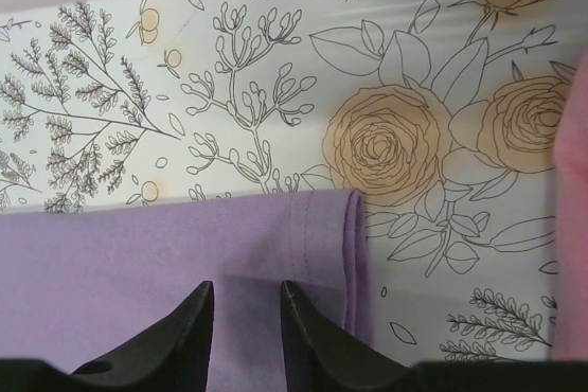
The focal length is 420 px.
How much reach is still needed along the approach axis to get level with the purple fabric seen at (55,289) in mm? The purple fabric: 33 mm.
sideways move needed to align with the purple fabric in mm? About 98 mm left, I think.
